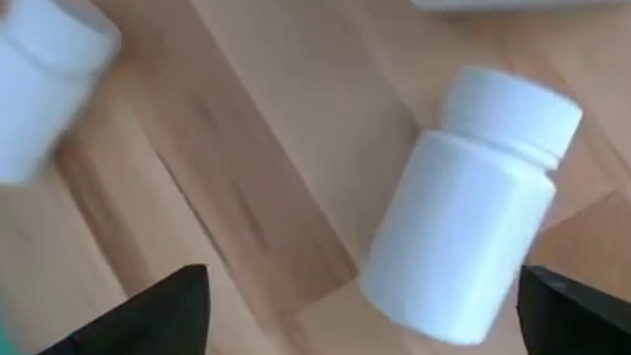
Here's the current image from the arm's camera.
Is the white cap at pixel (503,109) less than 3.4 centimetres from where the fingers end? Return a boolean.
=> False
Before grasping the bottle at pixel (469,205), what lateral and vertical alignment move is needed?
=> 2.8 centimetres right; 0.3 centimetres up
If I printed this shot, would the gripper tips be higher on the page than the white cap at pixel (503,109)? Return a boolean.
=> False
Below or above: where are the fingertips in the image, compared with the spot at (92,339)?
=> Above
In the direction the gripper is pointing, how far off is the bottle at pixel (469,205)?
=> 3.6 centimetres
